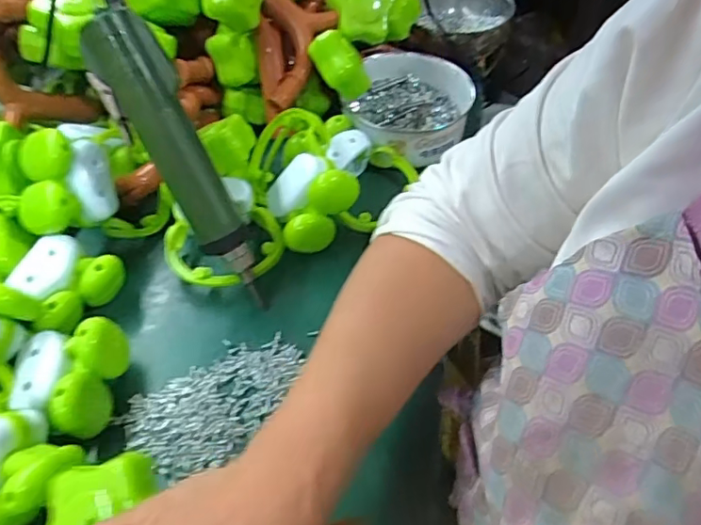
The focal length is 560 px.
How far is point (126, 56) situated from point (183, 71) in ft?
0.521

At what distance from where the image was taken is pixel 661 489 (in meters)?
0.213

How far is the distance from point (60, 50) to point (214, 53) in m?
0.132

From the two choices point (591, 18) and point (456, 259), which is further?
point (591, 18)

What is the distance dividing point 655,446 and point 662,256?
0.247 ft

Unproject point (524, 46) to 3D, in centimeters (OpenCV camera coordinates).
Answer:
(31.8, -39.6, 101.8)

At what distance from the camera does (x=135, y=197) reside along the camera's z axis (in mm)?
522

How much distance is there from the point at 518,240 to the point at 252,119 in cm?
36.8

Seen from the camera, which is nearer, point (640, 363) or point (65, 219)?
point (640, 363)

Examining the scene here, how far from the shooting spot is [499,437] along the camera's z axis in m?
0.267

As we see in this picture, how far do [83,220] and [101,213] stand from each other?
0.052 ft

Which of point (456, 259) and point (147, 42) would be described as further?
point (147, 42)

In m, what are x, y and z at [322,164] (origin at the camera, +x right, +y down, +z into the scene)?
(-0.025, -0.088, 0.496)

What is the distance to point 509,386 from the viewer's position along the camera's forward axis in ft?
0.878

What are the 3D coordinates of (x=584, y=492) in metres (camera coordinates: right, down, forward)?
(0.098, 0.097, 0.233)

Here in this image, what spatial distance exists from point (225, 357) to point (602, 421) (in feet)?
0.987

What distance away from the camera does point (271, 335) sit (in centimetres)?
46.2

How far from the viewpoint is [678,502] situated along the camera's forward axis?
0.678ft

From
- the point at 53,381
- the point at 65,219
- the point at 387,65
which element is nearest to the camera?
the point at 53,381

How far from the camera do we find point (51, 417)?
369 mm

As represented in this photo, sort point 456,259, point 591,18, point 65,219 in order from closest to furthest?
point 456,259, point 65,219, point 591,18

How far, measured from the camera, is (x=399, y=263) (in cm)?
34.7

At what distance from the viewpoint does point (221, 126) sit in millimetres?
461
